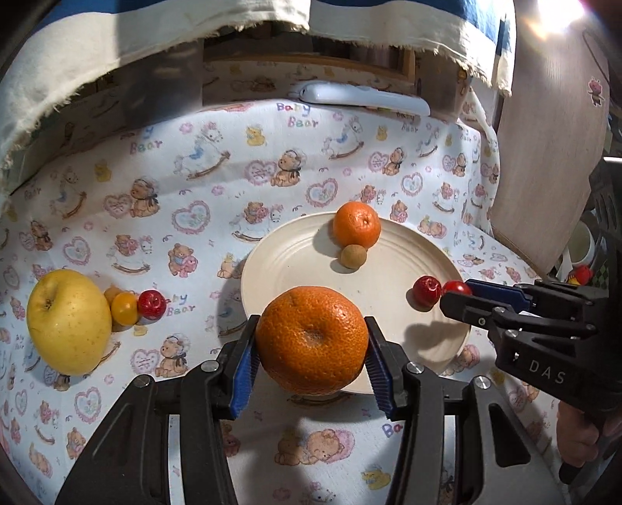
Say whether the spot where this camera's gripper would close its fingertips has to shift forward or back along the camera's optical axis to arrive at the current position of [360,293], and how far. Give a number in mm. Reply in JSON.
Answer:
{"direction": "forward", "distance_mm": 71}

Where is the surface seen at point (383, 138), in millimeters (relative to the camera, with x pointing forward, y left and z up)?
(222, -78, 129)

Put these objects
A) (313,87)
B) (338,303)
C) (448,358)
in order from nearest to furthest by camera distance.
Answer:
(338,303) → (448,358) → (313,87)

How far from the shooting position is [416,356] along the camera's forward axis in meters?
0.155

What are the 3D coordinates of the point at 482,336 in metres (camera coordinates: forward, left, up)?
(0.171, -0.160, -0.071)

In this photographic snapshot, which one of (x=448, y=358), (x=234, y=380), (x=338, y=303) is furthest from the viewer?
(x=448, y=358)

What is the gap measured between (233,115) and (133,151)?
84 millimetres

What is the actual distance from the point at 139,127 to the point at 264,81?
0.550 ft

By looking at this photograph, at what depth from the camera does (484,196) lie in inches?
13.12

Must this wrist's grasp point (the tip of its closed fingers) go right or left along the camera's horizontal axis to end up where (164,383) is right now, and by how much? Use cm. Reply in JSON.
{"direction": "left", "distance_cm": 5.2}

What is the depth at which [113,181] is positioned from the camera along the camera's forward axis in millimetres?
135

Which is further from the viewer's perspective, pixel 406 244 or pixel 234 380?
pixel 406 244

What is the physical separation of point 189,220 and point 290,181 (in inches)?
3.98

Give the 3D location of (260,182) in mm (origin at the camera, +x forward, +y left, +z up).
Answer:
(204, 44, 69)

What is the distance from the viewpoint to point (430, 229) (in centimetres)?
30.9

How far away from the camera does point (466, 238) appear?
345 mm

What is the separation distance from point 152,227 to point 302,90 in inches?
7.28

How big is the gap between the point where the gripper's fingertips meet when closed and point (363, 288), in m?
0.089

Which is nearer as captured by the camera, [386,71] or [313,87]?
[313,87]

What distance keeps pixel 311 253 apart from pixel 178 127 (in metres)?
0.168

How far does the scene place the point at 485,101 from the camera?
0.839ft

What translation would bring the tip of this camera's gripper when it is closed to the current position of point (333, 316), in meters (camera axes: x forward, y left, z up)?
(-0.040, -0.009, 0.013)

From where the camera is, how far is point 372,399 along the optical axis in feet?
0.449

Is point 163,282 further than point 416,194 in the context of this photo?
No

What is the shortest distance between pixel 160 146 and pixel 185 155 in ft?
0.075

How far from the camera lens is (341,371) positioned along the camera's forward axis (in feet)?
0.273

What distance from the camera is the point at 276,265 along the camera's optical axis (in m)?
0.214
